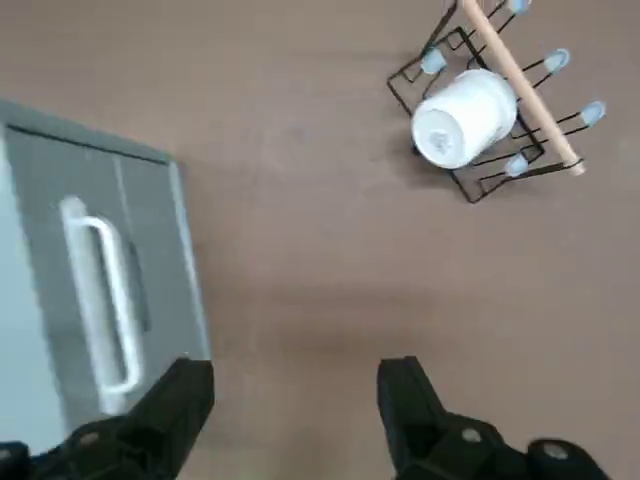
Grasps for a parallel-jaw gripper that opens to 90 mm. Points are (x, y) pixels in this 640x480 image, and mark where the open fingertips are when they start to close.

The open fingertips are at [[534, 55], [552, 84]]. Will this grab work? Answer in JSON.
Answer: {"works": true}

